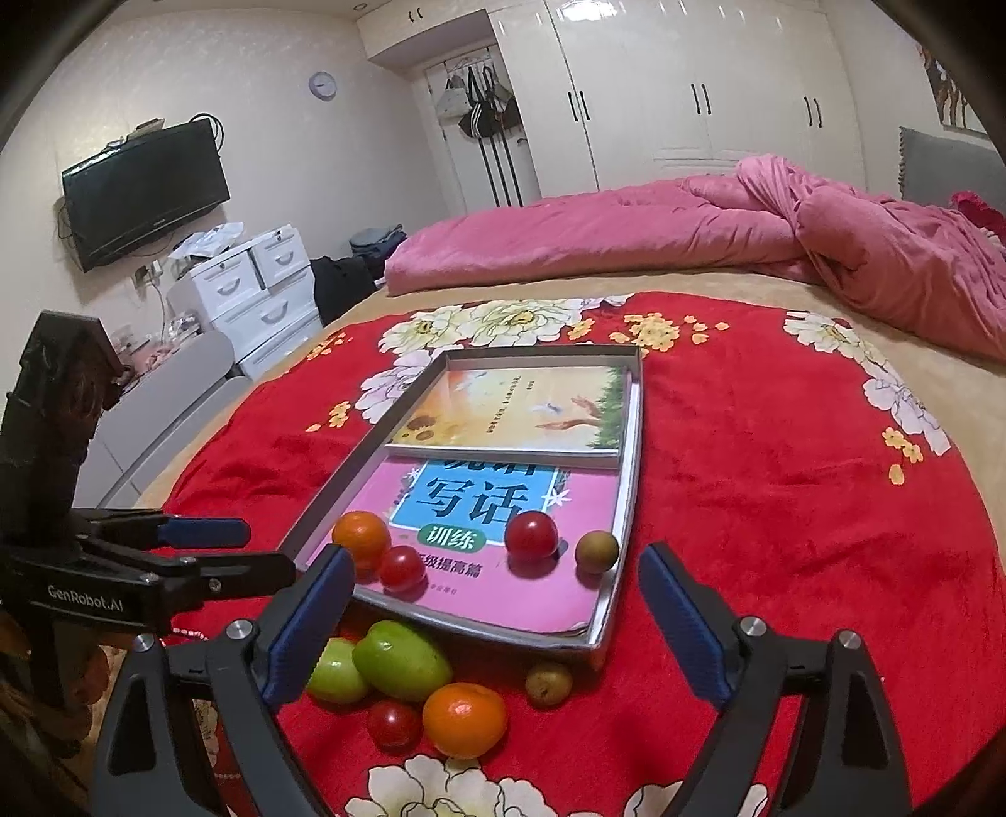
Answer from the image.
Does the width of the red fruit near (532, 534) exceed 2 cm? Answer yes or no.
yes
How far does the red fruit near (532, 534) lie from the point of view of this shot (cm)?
21.6 cm
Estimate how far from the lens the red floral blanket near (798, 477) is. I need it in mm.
211 mm
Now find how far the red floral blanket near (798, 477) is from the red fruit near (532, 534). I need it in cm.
19.3 cm
